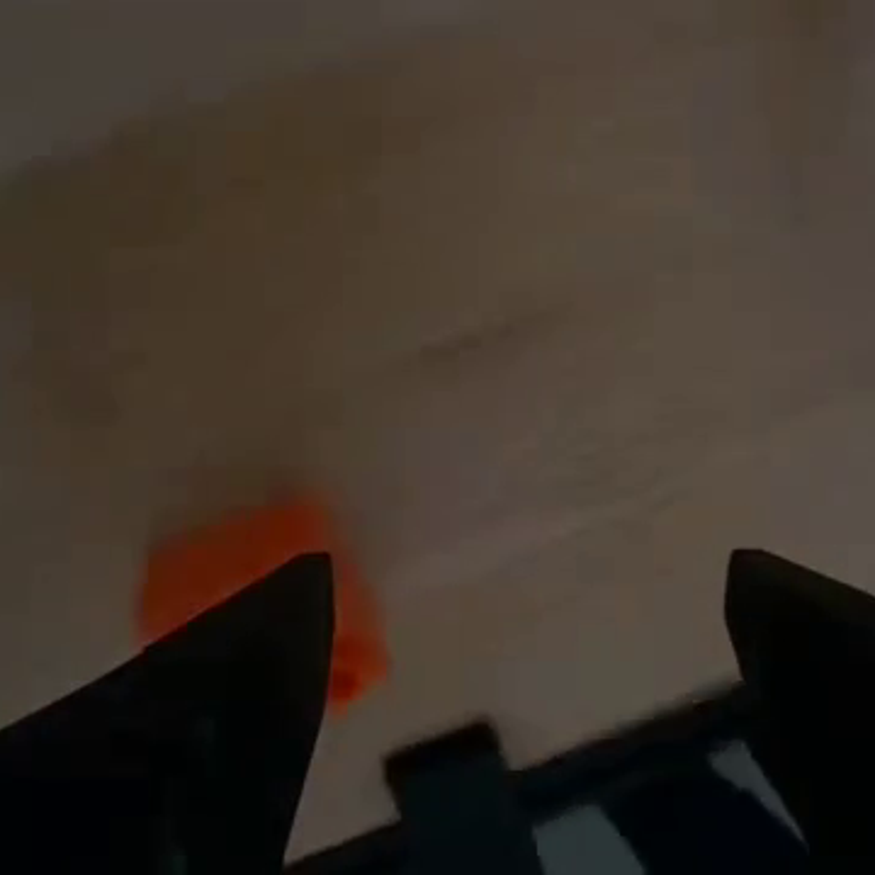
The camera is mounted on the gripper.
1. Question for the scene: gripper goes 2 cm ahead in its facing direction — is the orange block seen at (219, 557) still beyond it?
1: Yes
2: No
1
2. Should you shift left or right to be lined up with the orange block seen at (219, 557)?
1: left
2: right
1
